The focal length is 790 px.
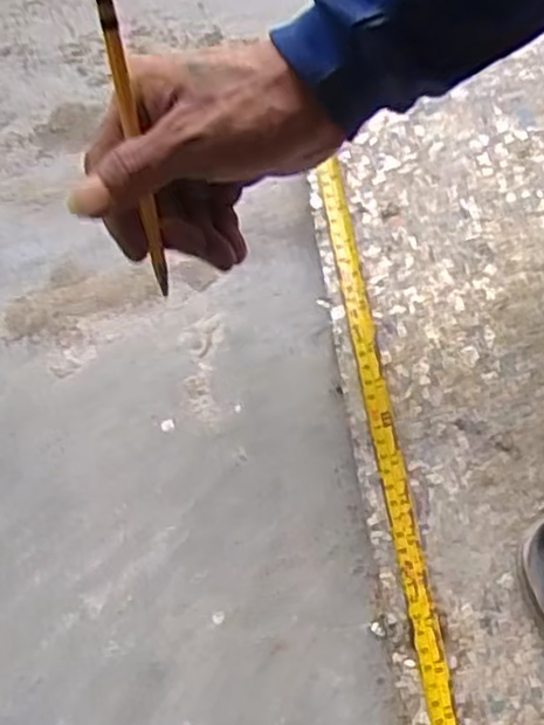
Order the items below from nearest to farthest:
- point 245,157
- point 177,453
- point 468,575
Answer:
point 245,157
point 468,575
point 177,453

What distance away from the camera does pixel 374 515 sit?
478 mm

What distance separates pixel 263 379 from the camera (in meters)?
0.539

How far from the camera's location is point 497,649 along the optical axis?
0.442 m

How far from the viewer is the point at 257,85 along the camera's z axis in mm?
354

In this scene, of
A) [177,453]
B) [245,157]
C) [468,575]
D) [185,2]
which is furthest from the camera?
[185,2]

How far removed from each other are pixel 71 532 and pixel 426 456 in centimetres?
23.1

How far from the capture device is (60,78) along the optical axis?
65.3 centimetres

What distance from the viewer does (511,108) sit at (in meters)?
0.574

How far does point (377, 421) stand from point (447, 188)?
0.584 feet

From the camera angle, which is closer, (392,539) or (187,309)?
(392,539)

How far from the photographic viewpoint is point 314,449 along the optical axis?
20.49 inches

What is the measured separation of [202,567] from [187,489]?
0.171 feet

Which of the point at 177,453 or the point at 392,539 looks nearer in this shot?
the point at 392,539

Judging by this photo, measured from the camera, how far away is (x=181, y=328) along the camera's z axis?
0.562 metres

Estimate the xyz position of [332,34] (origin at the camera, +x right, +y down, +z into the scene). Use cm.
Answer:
(2.7, -13.5, 34.3)

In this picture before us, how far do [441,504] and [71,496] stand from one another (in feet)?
0.780

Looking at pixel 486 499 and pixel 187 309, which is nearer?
pixel 486 499

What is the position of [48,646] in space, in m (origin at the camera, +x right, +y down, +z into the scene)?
(-0.136, 0.176, 0.496)

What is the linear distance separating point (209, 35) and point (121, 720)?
1.635 feet

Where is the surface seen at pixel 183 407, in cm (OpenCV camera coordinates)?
(-5.8, 3.2, 54.1)

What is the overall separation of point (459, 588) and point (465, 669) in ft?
0.153

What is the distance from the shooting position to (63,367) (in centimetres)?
56.4
